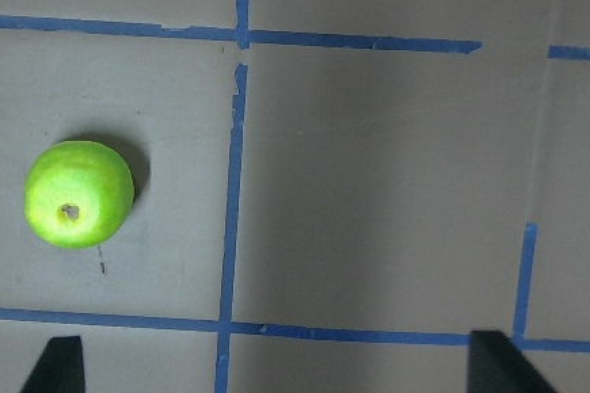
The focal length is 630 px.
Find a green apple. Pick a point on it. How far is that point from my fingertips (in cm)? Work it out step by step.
Where the fingertips would meet: at (272, 345), depth: about 16.0 cm
Green apple: at (79, 191), depth: about 43.8 cm
Forward = object depth - fingertip depth = 43.8 - 16.0 = 27.8 cm
Right of the fingertips: about -11.3 cm
Down from the fingertips: about -0.8 cm
Straight-line distance = sqrt(forward^2 + right^2 + down^2) = sqrt(27.8^2 + (-11.3)^2 + (-0.8)^2) = 30.0 cm
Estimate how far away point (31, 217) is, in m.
0.445
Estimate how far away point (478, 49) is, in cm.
48.5
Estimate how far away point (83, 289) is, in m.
0.516
